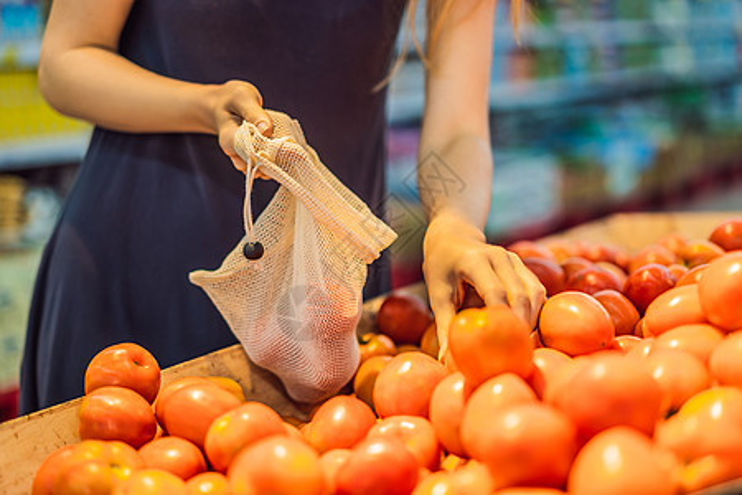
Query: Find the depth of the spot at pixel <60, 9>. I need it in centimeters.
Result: Approx. 110.9 centimeters
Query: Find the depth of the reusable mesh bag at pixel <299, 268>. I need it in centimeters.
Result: Approx. 95.3 centimeters
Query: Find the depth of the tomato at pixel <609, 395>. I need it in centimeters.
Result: Approx. 74.8 centimeters
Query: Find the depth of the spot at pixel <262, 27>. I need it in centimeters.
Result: Approx. 115.8 centimeters
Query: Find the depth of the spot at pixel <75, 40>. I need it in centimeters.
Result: Approx. 111.2 centimeters
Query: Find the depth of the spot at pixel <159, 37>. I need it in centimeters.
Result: Approx. 114.8 centimeters
